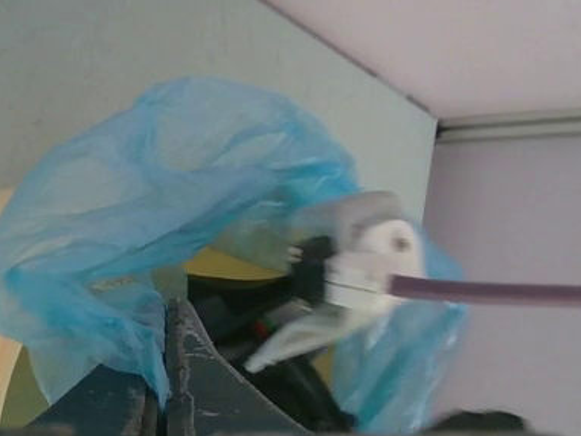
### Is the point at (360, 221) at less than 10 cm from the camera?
Nope

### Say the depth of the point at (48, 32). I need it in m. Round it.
The camera sees the point at (48, 32) at a depth of 0.49 m.

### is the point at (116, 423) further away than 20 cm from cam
Nope

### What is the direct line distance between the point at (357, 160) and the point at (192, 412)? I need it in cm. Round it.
The real-world distance between the point at (357, 160) and the point at (192, 412) is approximately 75 cm.

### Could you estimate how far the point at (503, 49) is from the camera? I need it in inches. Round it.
Along the camera's viewing axis, the point at (503, 49) is 29 in out.

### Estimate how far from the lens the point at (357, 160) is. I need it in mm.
Measured from the camera, the point at (357, 160) is 821 mm away.

